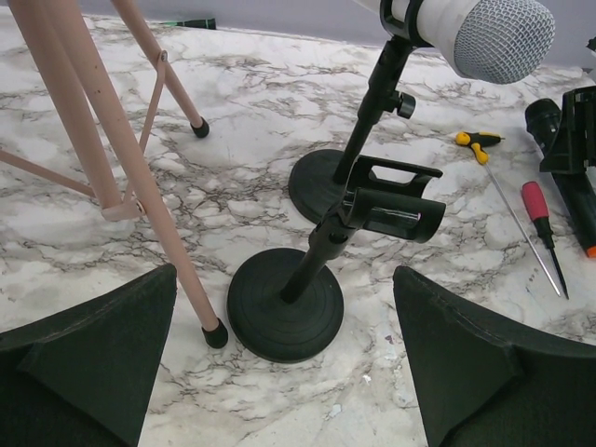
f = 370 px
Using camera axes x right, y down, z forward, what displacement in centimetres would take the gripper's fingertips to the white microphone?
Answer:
[10.7, -11.6, 3.8]
